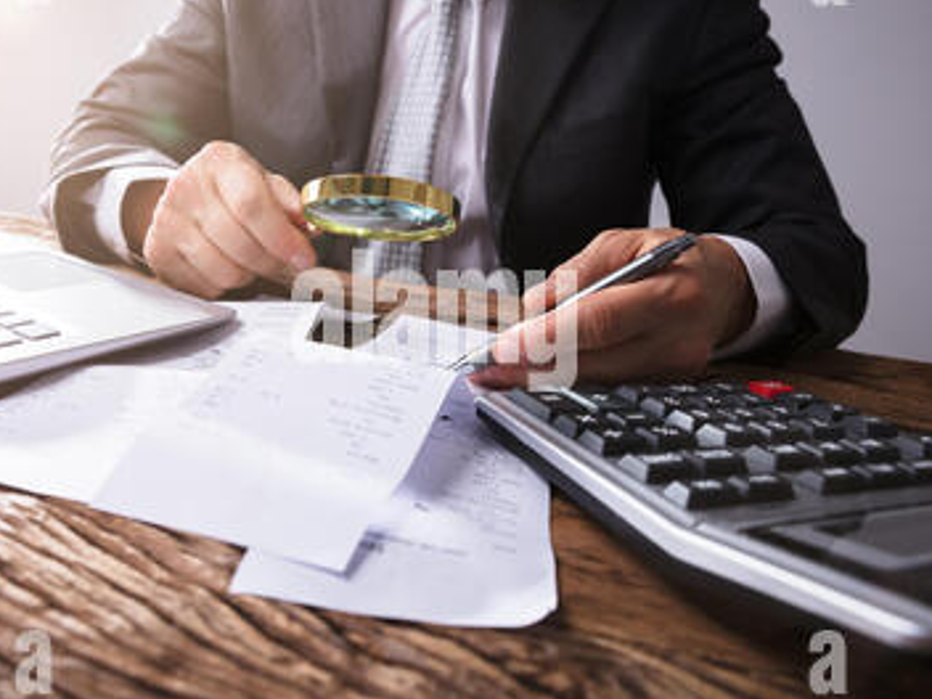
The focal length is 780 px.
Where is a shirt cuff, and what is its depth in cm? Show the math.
Pixel: (766, 300)
Edge pixels: (755, 244), (761, 345)
Size in pixels = sqrt((761 - 755)**2 + (345 - 244)**2) = 101 px
Physical size ~ 6.0 cm
Distance = focal length * physical size / size in pixels = 780 * 6.0 / 101 = 46.3 cm
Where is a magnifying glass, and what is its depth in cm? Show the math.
Pixel: (379, 207)
Edge pixels: (303, 199), (456, 215)
Size in pixels = sqrt((456 - 303)**2 + (215 - 199)**2) = 154 px
Physical size ~ 8.4 cm
Distance = focal length * physical size / size in pixels = 780 * 8.4 / 154 = 42.5 cm
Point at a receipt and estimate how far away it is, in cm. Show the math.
Pixel: (284, 451)
Edge pixels: (93, 504), (446, 395)
Size in pixels = sqrt((446 - 93)**2 + (504 - 395)**2) = 369 px
Physical size ~ 11.9 cm
Distance = focal length * physical size / size in pixels = 780 * 11.9 / 369 = 25.2 cm
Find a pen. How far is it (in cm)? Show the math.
Pixel: (597, 287)
Edge pixels: (451, 369), (695, 236)
Size in pixels = sqrt((695 - 451)**2 + (369 - 236)**2) = 278 px
Physical size ~ 13.2 cm
Distance = focal length * physical size / size in pixels = 780 * 13.2 / 278 = 37.0 cm
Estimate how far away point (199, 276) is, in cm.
46.4
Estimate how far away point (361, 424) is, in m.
0.27
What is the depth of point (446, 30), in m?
0.70
